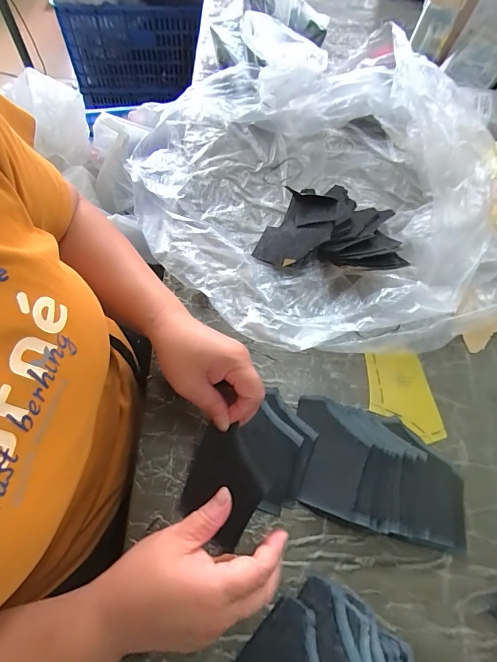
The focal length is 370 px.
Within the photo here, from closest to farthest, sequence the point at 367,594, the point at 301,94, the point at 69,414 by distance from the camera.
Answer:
the point at 69,414 < the point at 367,594 < the point at 301,94

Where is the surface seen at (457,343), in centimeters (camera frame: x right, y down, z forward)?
(25.3, 1.0, 48.3)

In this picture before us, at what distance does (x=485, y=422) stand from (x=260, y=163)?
0.448 meters

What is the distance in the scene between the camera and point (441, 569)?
38.3 cm

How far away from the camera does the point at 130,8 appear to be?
40.97 inches

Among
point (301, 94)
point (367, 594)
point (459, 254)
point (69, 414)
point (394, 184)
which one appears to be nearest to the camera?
point (69, 414)

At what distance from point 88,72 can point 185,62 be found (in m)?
0.377

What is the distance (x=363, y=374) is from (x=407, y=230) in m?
0.199

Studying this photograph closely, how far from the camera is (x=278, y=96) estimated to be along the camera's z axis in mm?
535

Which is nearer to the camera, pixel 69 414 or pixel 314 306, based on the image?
pixel 69 414

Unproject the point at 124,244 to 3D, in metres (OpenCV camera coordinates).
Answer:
(-0.139, -0.098, 0.385)

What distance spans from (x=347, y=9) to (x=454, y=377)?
0.900m

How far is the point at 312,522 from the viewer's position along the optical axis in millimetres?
385

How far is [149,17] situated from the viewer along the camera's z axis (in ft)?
3.513

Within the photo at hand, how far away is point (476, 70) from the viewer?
0.643 m

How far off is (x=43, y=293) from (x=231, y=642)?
32.3 cm

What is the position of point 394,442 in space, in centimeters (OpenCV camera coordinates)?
(14.7, 10.9, 41.1)

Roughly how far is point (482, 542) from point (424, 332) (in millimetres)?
202

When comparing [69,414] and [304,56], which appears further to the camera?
[304,56]

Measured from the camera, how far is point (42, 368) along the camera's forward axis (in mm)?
241

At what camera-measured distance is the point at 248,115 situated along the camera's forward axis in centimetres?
51.7

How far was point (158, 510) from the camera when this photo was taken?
0.368 m

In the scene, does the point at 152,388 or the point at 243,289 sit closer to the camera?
the point at 152,388
